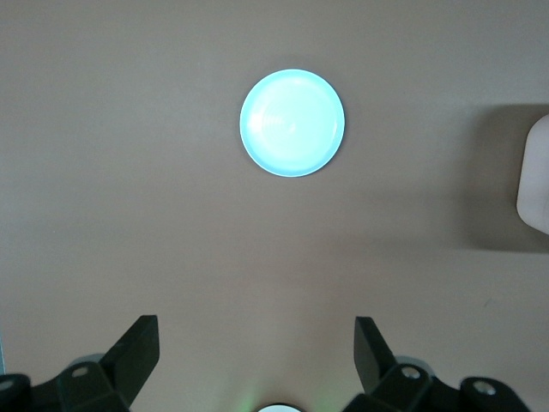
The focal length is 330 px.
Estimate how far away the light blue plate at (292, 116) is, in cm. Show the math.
Physical span ≈ 18.4 cm
Edges: (292, 69), (292, 176)
Span in the image = 176 - 69 = 107 px
Distance from the camera = focal length × physical span / span in the image = 330 × 18.4 / 107 = 56.7 cm
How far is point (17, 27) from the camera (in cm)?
62.5
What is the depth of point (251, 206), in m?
0.639
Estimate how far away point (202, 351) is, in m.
0.709
